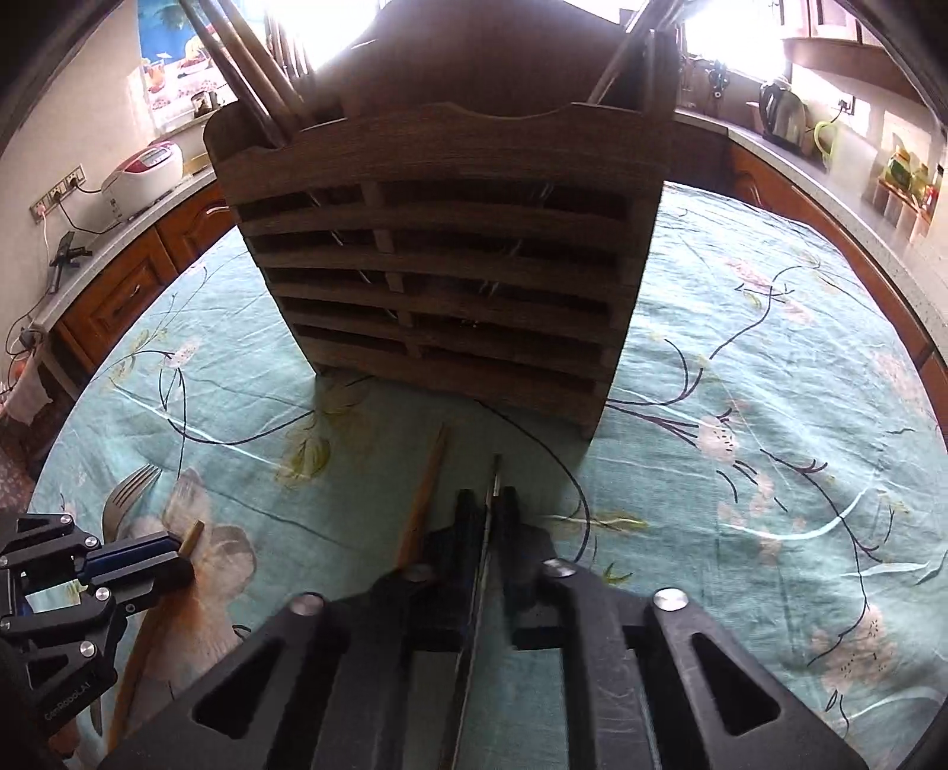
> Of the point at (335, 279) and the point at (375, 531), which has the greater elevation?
The point at (335, 279).
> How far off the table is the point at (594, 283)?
7.0 cm.
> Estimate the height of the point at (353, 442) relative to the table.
0.0 cm.
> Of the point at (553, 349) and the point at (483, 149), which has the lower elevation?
The point at (553, 349).
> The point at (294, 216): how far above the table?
8.7 cm.
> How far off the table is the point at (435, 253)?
7.3 cm.
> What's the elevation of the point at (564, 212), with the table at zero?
8.9 cm.
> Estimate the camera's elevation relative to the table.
12.4 cm.
